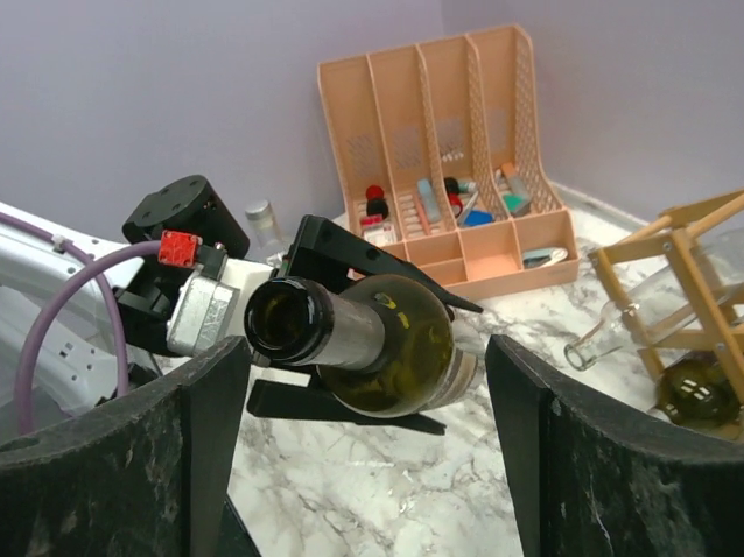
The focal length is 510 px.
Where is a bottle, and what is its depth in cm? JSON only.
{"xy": [372, 332], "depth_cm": 21.6}
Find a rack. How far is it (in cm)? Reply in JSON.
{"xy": [667, 237], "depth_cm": 45.5}
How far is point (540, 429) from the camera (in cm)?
9.8
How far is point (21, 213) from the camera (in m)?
0.396
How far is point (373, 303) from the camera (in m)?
0.240
